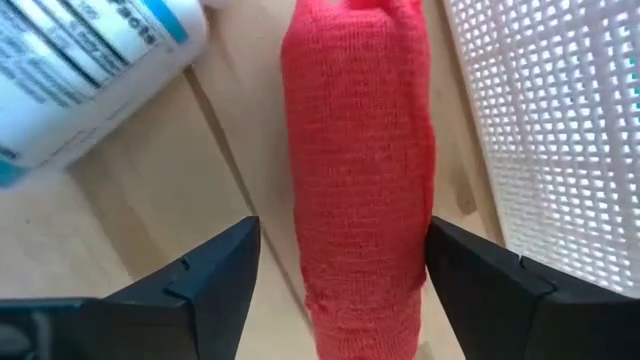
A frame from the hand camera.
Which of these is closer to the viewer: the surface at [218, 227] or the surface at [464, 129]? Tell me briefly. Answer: The closer one is the surface at [218, 227].
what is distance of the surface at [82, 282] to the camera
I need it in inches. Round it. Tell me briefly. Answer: 4 inches.
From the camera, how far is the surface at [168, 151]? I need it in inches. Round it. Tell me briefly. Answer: I'd estimate 4 inches.
